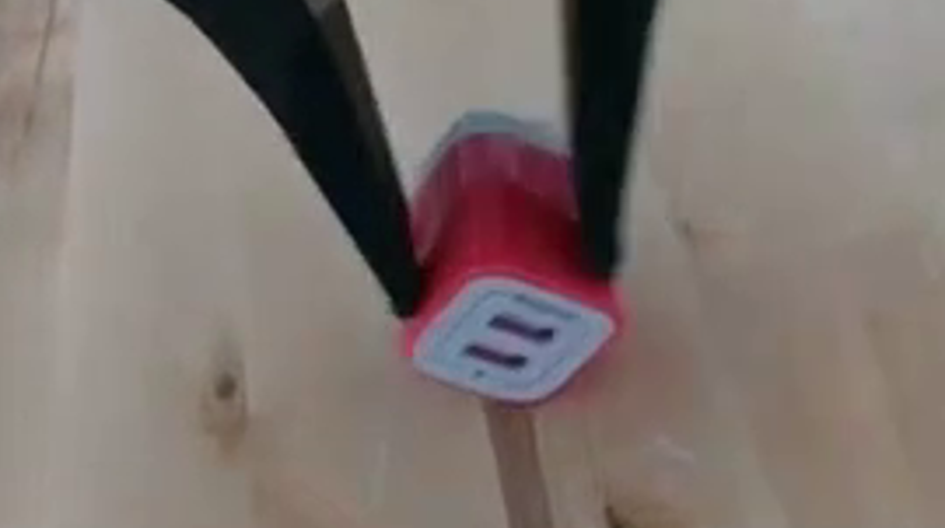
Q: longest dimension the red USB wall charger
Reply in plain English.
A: It's about 1.9 inches long.
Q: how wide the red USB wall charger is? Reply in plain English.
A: Roughly 1.2 inches.
